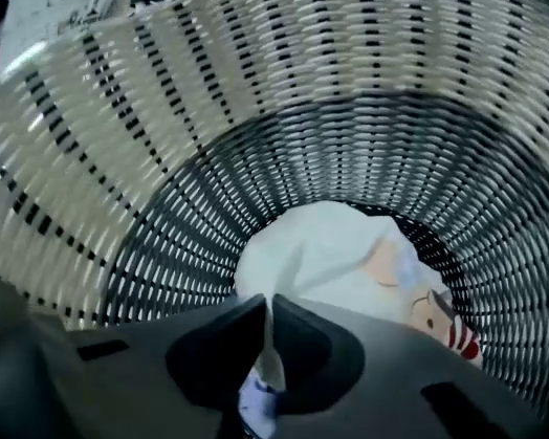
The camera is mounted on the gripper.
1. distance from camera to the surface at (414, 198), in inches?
Around 6.8 in.
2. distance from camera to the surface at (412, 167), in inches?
Around 5.9 in.
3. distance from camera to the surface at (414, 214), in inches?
Around 7.2 in.
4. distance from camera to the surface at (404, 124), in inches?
Around 4.9 in.
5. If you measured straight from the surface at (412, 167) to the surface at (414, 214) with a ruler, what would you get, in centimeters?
Around 7.1 cm.
